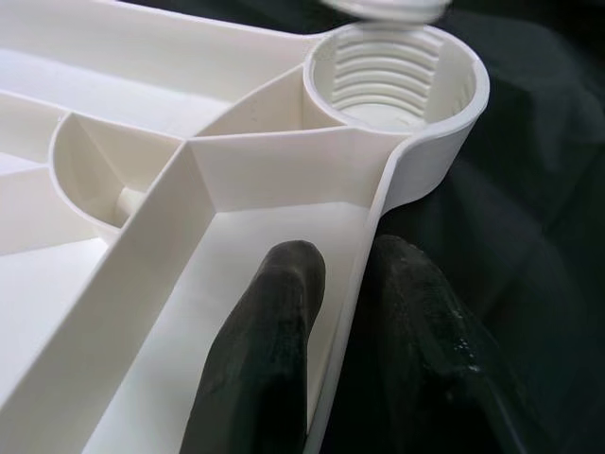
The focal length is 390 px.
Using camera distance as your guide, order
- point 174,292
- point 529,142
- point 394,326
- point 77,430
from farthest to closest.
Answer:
point 529,142, point 174,292, point 77,430, point 394,326

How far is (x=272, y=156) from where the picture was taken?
5.05 inches

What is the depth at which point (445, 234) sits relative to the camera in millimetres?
143

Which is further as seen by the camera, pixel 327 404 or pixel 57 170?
pixel 57 170

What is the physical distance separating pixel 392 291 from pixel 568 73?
188 mm

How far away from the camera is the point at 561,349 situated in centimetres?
11.9

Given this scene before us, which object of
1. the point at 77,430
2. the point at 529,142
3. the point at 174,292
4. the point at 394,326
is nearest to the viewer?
the point at 394,326

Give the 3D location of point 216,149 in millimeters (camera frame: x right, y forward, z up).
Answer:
(-29, 129, 24)

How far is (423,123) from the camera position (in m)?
0.160

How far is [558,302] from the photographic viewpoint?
0.128m

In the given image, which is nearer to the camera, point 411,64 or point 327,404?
point 327,404

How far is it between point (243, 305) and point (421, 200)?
3.97 inches

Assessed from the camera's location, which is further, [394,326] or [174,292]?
[174,292]

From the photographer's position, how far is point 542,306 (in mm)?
127

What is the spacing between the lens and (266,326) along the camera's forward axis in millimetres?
62

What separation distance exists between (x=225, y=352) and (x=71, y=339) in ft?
0.183

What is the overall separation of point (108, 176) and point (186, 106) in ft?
0.177

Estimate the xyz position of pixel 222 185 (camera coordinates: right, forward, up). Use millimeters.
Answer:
(-29, 140, 13)

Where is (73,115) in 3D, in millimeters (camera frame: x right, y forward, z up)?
(-84, 143, 39)

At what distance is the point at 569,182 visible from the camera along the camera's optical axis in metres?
0.157

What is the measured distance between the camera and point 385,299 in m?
0.076

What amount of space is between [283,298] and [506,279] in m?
0.099

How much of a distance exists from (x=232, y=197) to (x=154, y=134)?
35 millimetres
